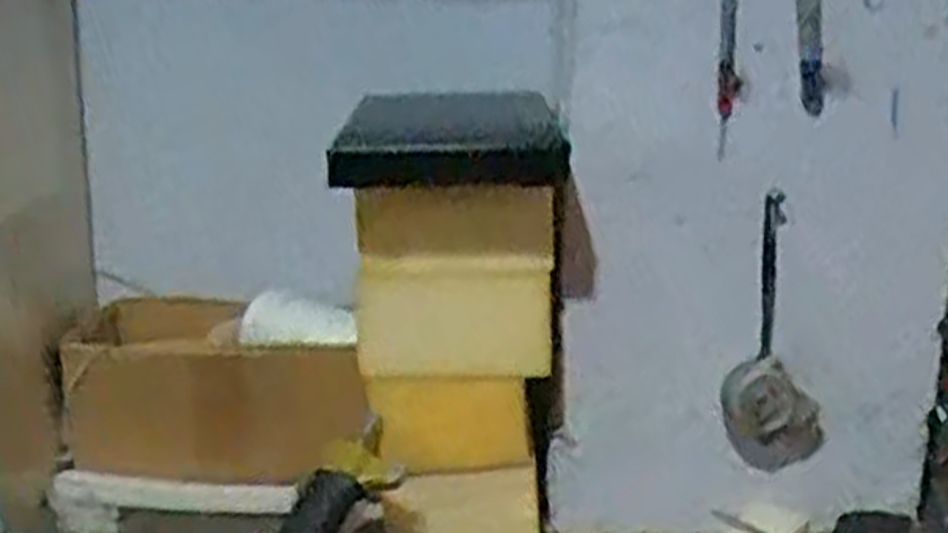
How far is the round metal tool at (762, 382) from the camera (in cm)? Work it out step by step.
Edges: (765, 195), (809, 457)
Physical span across the view ≈ 21.9 cm
Span in pixels = sqrt((809 - 765)^2 + (457 - 195)^2) = 266 px
Focal length ≈ 1220 px
Distance = focal length * physical span / span in pixels = 1220 * 21.9 / 266 = 100.4 cm
